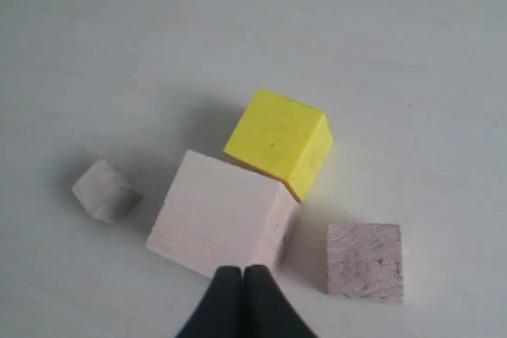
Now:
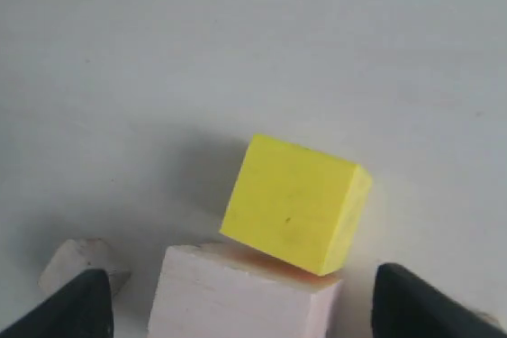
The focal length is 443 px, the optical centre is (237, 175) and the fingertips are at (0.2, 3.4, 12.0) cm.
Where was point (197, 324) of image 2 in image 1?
[200, 199]
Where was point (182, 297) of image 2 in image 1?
[193, 181]
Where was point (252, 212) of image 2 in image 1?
[249, 138]
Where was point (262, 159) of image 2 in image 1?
[260, 105]
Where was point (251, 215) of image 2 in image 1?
[248, 141]
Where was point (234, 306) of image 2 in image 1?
[228, 187]
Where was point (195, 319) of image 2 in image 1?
[200, 195]
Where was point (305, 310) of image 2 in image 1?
[274, 191]
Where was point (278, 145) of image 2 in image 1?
[273, 96]
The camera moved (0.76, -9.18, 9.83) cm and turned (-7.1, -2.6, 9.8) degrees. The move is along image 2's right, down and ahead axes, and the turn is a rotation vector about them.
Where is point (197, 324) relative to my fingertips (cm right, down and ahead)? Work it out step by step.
Same point in image 1: (200, 199)
Lens distortion: small
With the camera's turn undone = (200, 199) rotated by (7.1, 2.6, -9.8) degrees = (220, 149)
Disparity in y = 149 - 324 = -175 px
Pixels from centre = 149 - 175 = -26 px
Depth = (focal length × move down - pixels from centre × move ahead) / disparity = (443 × (-9.18) - (-26) × 9.83) / (-175) = (-4066.74 - (-255.58)) / (-175) = -3811.16 / (-175) = 21.8 cm
Right of the camera = (x - centre x) × depth / focal length = (197 - 237) × 21.8 / 443 = -2.0 cm
Down from the camera = (y - centre y) × depth / focal length = (324 - 175) × 21.8 / 443 = 7.3 cm
From the fingertips = (right, down, depth) - fingertips = (-2.0, 7.3, 21.8) - (0.2, 3.4, 12.0) = (-2.2, 3.9, 9.8) cm
Between the fingers? no
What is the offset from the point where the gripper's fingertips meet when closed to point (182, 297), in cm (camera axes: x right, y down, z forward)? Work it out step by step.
Same point in image 1: (193, 181)
Lens distortion: small
With the camera's turn undone = (193, 181) rotated by (7.1, 2.6, -9.8) degrees = (210, 132)
Disparity in y = 132 - 297 = -165 px
Pixels from centre = 132 - 175 = -43 px
Depth = (focal length × move down - pixels from centre × move ahead) / disparity = (443 × (-9.18) - (-43) × 9.83) / (-165) = (-4066.74 - (-422.69)) / (-165) = -3644.05 / (-165) = 22.1 cm
Right of the camera = (x - centre x) × depth / focal length = (182 - 237) × 22.1 / 443 = -2.7 cm
Down from the camera = (y - centre y) × depth / focal length = (297 - 175) × 22.1 / 443 = 6.1 cm
From the fingertips = (right, down, depth) - fingertips = (-2.7, 6.1, 22.1) - (0.2, 3.4, 12.0) = (-2.9, 2.7, 10.1) cm
Between the fingers? no
